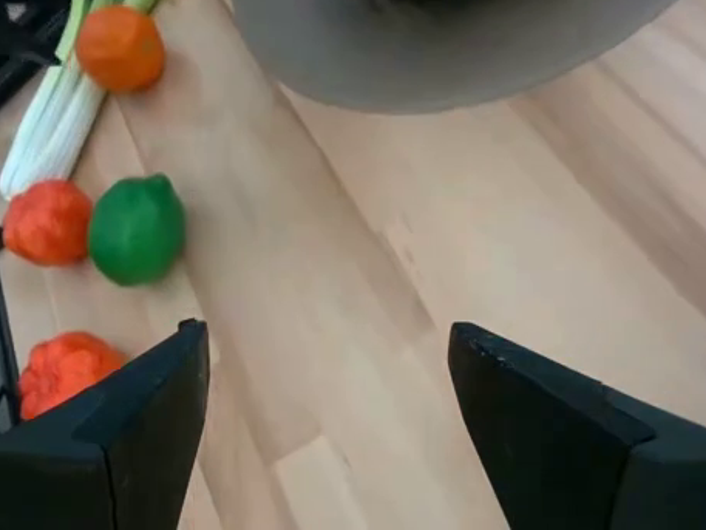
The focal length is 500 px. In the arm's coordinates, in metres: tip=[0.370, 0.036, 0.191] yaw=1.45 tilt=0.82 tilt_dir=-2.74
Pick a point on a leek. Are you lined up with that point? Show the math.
Leek: pixel (57, 119)
Spot straight below the gripper: (481, 392)
Error right in the image ~ -0.337 m
Error up in the image ~ 0.253 m
Image right, in the arm's axes = (cos(yaw), sin(yaw)) = (cos(1.45), sin(1.45)) = (0.121, 0.993)
Image up, in the arm's axes = (-sin(yaw), cos(yaw)) = (-0.993, 0.121)
Move = error right * image right + error up * image up = -0.337 * (0.121, 0.993) + 0.253 * (-0.993, 0.121) = (-0.292, -0.304) m
New position = tip + move = (0.370, 0.036) + (-0.292, -0.304) = (0.078, -0.268) m
Distance to move = sqrt((-0.292)**2 + (-0.304)**2) = 0.422 m
Lined up (within 0.02 m)? 0.422 >= 0.02, so no
